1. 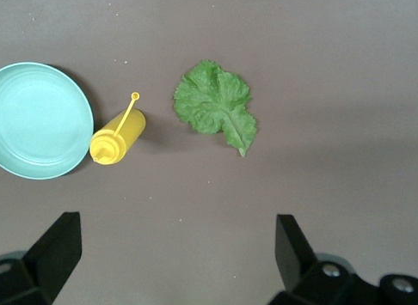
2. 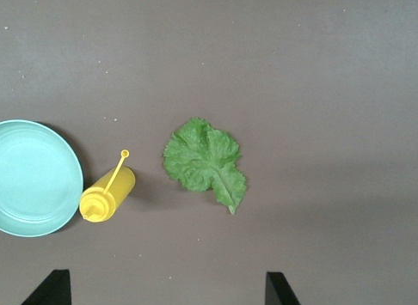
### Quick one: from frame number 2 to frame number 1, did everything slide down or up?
up

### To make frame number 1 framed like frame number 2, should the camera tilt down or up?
up

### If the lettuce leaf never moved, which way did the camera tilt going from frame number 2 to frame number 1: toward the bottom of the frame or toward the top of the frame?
toward the bottom of the frame

